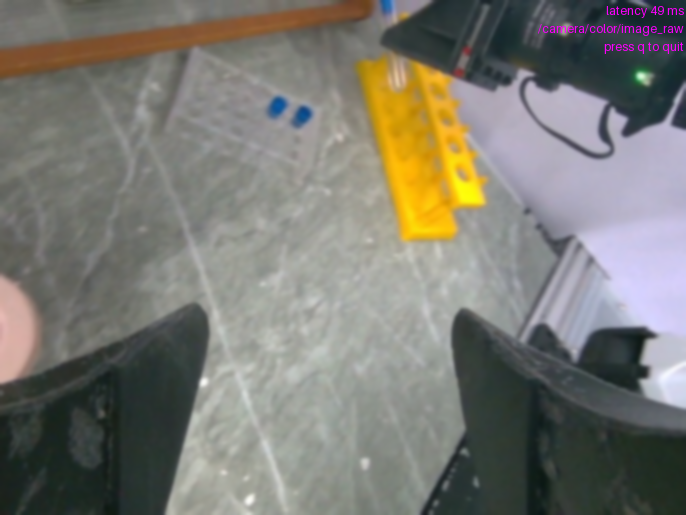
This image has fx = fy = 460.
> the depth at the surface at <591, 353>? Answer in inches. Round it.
The surface at <591, 353> sits about 18 in away.
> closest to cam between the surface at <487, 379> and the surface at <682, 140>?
It's the surface at <487, 379>.
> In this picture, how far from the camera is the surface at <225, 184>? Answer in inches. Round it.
It's roughly 17 in from the lens.
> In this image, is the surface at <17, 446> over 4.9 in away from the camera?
no
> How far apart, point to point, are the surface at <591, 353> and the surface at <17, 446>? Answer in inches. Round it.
About 19 in apart.
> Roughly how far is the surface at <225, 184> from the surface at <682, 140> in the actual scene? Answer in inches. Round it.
Best guess: 21 in.
